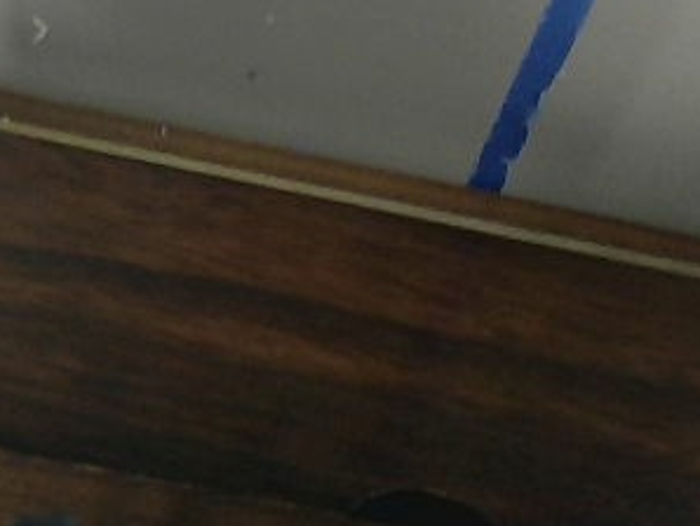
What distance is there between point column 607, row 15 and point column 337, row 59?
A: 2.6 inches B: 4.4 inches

A: 2.6 inches

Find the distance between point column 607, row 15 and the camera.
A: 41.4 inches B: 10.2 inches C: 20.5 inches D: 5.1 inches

B: 10.2 inches

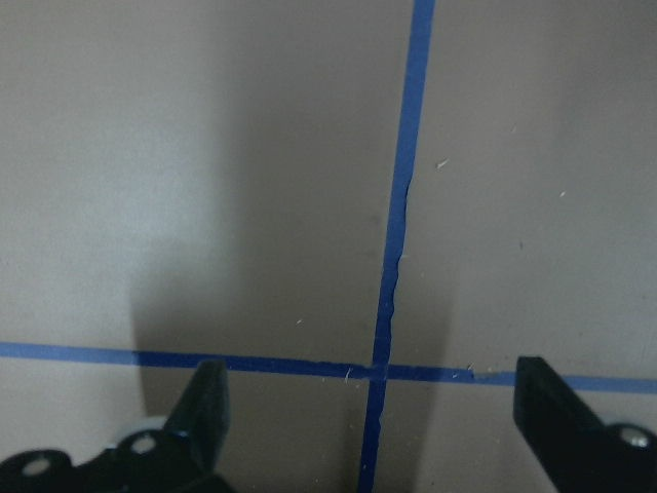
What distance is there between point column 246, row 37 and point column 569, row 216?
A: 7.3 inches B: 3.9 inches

A: 7.3 inches

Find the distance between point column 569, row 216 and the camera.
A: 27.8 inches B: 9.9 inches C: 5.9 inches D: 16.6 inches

B: 9.9 inches

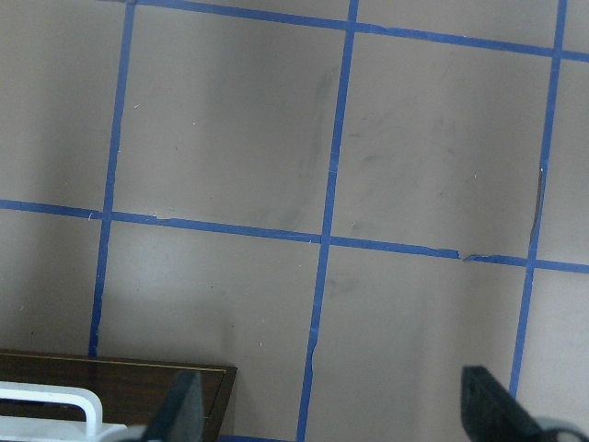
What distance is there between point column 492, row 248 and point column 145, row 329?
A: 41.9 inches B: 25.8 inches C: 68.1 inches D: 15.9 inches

D: 15.9 inches

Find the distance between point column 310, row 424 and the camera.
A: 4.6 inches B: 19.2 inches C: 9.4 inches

B: 19.2 inches

